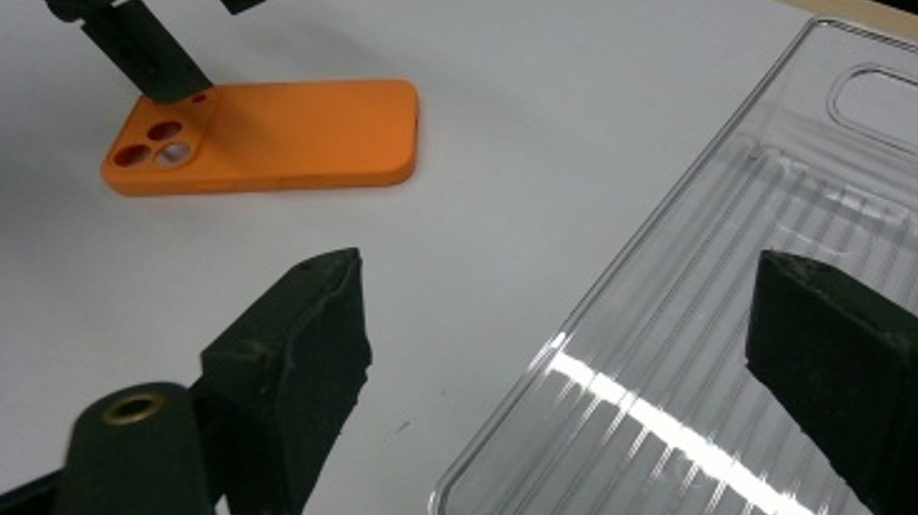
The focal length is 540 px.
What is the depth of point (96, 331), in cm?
22.2
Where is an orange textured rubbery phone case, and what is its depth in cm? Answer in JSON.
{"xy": [316, 133], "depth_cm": 27.8}
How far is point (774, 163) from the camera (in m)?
0.281
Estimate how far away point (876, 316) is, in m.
0.075
